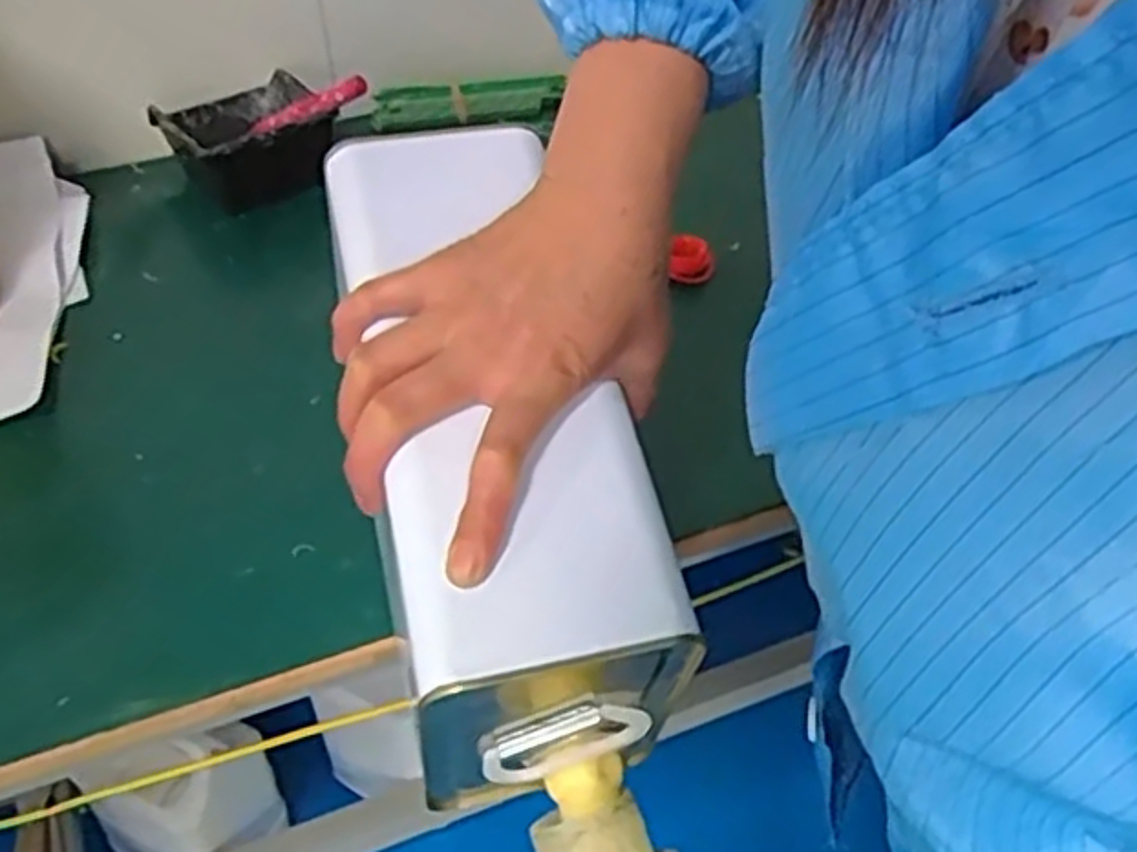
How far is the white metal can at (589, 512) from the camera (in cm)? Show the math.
Opposite edges: (414, 133), (538, 787)
Real size ≈ 29.0 cm
Size in pixels = √((538 − 414)² + (787 − 133)²) = 666 px
Focal length ≈ 1080 px
Depth = focal length × real size / size in pixels = 1080 × 29.0 / 666 = 47.0 cm
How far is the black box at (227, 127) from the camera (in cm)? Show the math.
Opposite edges: (177, 158), (335, 113)
Real size ≈ 13.8 cm
Size in pixels = √((335 − 177)² + (158 − 113)²) = 164 px
Depth = focal length × real size / size in pixels = 1080 × 13.8 / 164 = 90.9 cm
